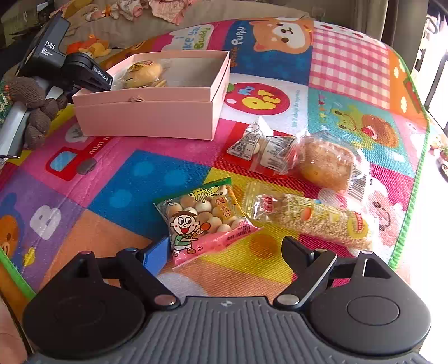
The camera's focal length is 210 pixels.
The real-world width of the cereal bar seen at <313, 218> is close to 3 centimeters.
